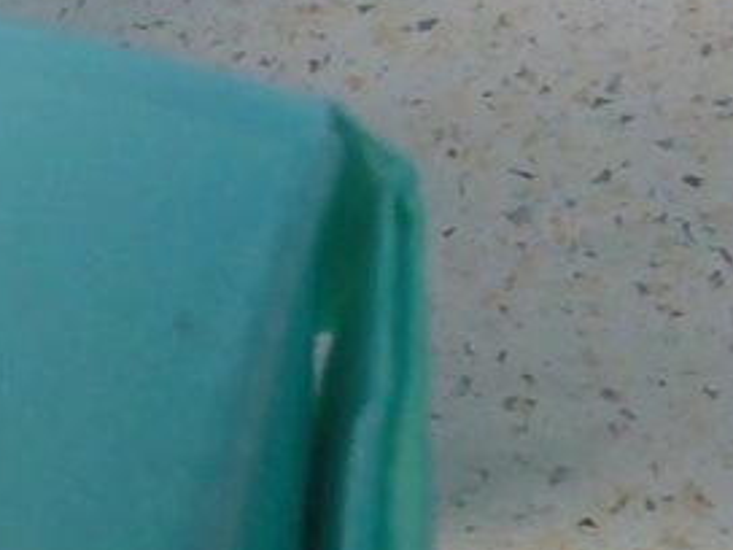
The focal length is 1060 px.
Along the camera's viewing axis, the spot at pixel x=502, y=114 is 7in out.
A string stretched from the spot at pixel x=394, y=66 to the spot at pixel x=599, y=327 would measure 2in.
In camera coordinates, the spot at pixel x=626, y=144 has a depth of 7in.
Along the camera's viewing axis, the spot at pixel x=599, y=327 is 7in out.
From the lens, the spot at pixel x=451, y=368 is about 7in away.
